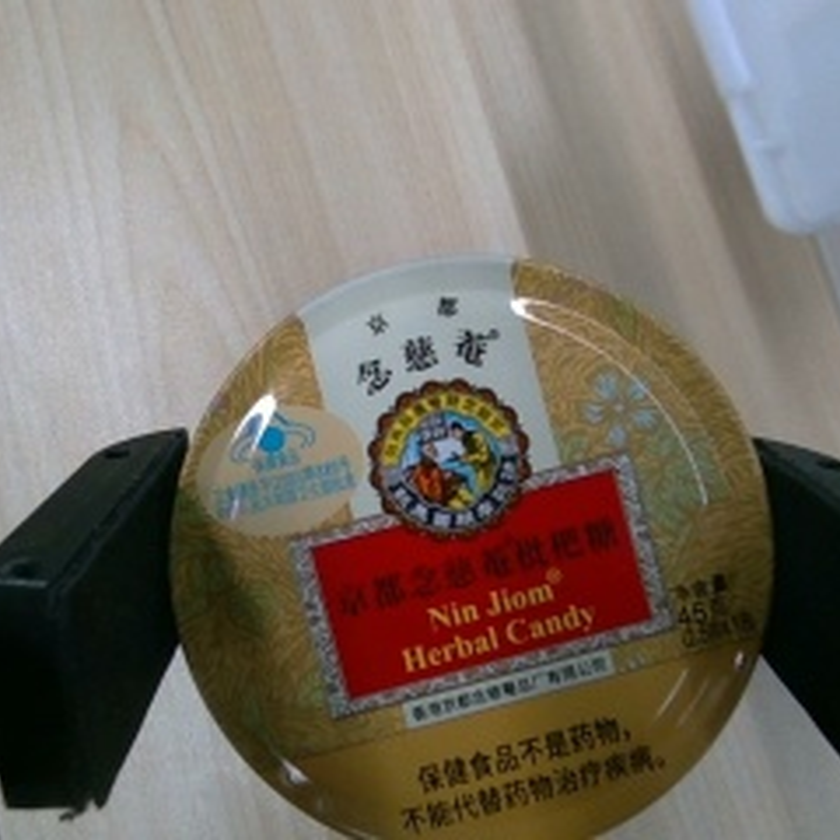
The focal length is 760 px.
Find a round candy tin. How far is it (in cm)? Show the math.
Location: (474, 530)
Edges: (176, 540), (768, 554)
Apparent size = √((768 − 176)² + (554 − 540)²) = 592 px
Real size ≈ 6.0 cm
Depth = focal length × real size ÷ apparent size = 760 × 6.0 ÷ 592 = 7.7 cm
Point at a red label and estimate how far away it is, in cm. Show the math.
Location: (439, 603)
Edges: (331, 624), (636, 545)
Apparent size = √((636 − 331)² + (624 − 545)²) = 315 px
Real size ≈ 3.1 cm
Depth = focal length × real size ÷ apparent size = 760 × 3.1 ÷ 315 = 7.5 cm
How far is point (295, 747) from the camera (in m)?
0.075
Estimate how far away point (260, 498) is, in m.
0.076
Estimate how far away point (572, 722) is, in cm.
7.5
